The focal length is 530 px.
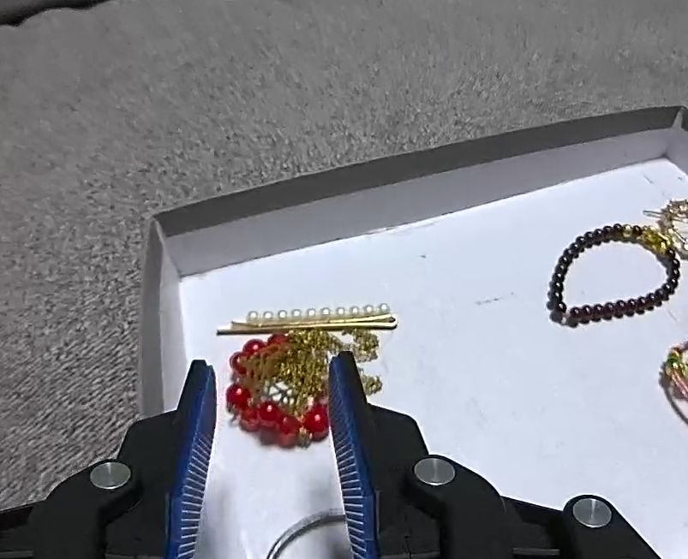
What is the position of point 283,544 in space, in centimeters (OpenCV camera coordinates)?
(-1.6, 7.9, 14.4)

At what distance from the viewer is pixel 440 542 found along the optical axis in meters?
0.071

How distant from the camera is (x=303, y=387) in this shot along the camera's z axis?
0.583 ft

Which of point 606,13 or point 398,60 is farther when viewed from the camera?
point 606,13

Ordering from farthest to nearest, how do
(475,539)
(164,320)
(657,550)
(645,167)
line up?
(645,167) → (164,320) → (657,550) → (475,539)

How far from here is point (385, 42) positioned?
39.1cm

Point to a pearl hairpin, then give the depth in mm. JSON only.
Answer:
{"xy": [308, 320], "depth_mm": 202}

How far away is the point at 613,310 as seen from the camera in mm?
196

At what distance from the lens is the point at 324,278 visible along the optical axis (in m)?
0.219

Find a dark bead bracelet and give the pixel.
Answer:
(608,278)

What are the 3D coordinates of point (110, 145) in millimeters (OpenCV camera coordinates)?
(-143, -82, 296)

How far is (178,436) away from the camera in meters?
0.091

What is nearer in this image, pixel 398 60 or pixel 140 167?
pixel 140 167

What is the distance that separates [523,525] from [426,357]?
4.50 inches

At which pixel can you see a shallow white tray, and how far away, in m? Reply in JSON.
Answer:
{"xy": [445, 185], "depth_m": 0.233}

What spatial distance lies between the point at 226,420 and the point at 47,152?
23.1 cm

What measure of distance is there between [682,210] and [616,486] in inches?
6.04

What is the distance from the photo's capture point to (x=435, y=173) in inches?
8.99

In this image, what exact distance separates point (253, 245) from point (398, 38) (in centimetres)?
26.7

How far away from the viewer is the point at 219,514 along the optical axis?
0.150m
